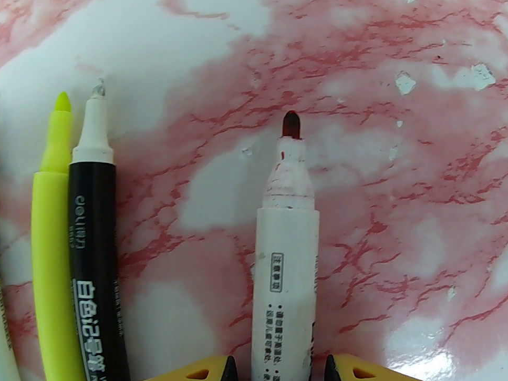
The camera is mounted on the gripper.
How far must I translate sideways so my jaws align with the white pen @ x=287, y=219? Report lengths in m.
Right 0.008 meters.
Is the gap between the fingertips and the yellow pen @ x=51, y=282 smaller than 0.12 meters?
1: No
2: Yes
2
Where does the white pen @ x=287, y=219 lie vertically with respect to the gripper's line of approach, according to the wrist camera?
1: down 0.040 meters
2: up 0.040 meters
2
